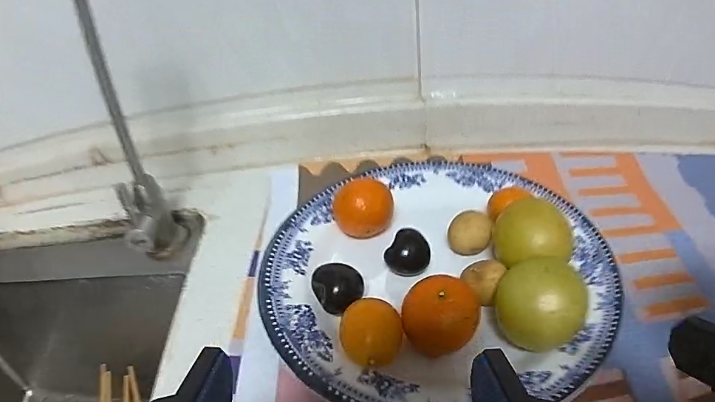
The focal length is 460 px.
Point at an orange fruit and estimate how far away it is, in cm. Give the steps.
Location: (440, 309)
Edges: (404, 332), (476, 296)
Size in the image = sqrt((476 - 404)^2 + (332 - 296)^2) = 80 px
Real size ≈ 4.0 cm
Depth = focal length * real size / size in the image = 460 * 4.0 / 80 = 23.0 cm
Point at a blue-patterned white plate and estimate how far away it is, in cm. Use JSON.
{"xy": [420, 392], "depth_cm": 20.4}
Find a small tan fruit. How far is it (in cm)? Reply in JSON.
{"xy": [469, 233], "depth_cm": 26.8}
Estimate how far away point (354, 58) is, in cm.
34.7
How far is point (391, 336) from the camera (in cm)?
21.4
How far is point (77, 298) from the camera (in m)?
0.336
